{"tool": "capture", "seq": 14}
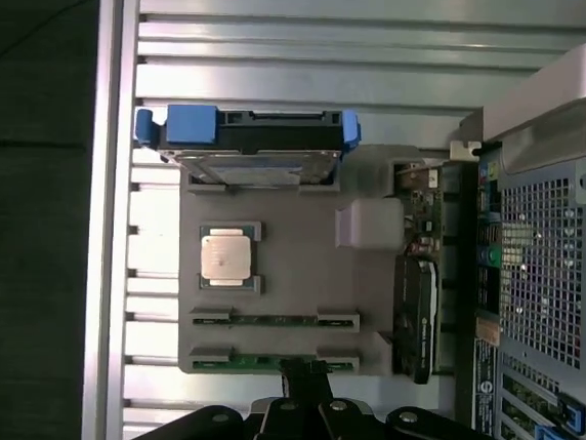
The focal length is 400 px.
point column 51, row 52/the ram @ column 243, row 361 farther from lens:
Point column 51, row 52.
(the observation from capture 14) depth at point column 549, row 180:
260 mm.
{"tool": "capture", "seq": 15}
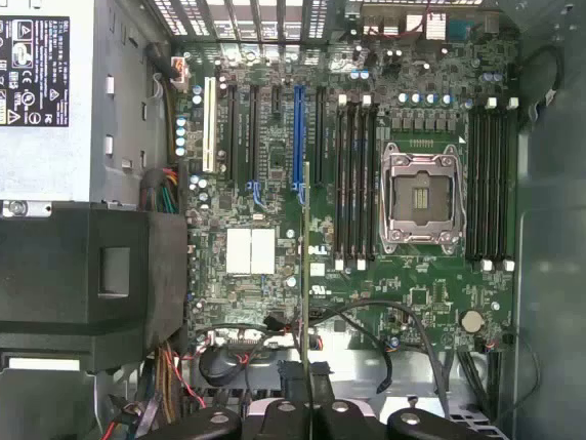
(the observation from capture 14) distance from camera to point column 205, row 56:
378 mm.
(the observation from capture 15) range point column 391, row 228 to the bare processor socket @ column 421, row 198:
41 mm.
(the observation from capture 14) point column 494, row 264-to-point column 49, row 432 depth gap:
861 mm.
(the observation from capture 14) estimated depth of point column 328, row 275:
362 mm.
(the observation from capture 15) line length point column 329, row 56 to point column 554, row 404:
359 mm.
